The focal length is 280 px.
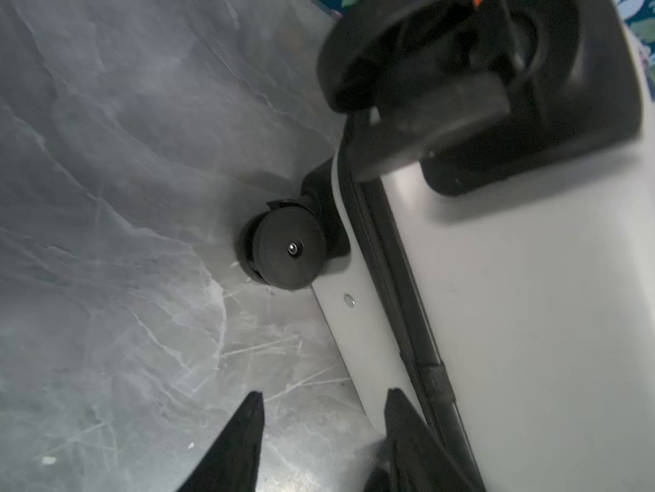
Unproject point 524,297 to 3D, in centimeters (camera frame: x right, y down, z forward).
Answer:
(8.5, 2.1, 11.7)

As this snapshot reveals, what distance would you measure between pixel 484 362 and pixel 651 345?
59mm

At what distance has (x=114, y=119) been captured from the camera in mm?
191

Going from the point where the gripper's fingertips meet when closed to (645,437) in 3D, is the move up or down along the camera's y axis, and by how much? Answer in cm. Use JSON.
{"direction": "down", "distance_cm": 2.0}

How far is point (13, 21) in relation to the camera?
0.17 metres

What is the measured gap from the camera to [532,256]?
0.365 feet

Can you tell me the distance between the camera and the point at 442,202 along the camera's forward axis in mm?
129

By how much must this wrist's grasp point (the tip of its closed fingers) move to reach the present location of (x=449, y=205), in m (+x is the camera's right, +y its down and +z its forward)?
(0.057, -0.069, 0.034)

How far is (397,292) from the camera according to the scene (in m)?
0.16

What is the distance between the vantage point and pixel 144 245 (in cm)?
18.8

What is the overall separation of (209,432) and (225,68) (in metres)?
0.27

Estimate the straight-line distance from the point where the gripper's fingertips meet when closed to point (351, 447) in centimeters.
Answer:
19.5

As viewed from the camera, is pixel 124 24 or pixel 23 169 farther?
pixel 124 24

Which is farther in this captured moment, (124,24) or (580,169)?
(124,24)

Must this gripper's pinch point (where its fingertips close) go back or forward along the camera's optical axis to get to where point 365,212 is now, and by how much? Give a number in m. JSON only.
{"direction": "forward", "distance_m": 0.061}

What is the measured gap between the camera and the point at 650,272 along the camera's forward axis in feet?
0.31

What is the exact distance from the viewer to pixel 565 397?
120 millimetres

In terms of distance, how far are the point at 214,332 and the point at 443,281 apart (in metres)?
0.16

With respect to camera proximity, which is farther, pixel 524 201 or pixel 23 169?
pixel 23 169

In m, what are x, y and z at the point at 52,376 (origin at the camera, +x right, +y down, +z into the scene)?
(-0.151, 0.067, 0.152)

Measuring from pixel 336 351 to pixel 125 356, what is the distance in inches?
6.38

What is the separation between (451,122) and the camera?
0.285 feet

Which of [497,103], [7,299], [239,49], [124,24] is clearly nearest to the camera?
[497,103]

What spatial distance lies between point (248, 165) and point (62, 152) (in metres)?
0.12

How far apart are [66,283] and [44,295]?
11 millimetres

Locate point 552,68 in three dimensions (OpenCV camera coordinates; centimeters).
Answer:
(7.9, -5.8, 9.6)

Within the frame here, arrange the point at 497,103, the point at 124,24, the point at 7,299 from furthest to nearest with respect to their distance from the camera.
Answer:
the point at 124,24 → the point at 7,299 → the point at 497,103
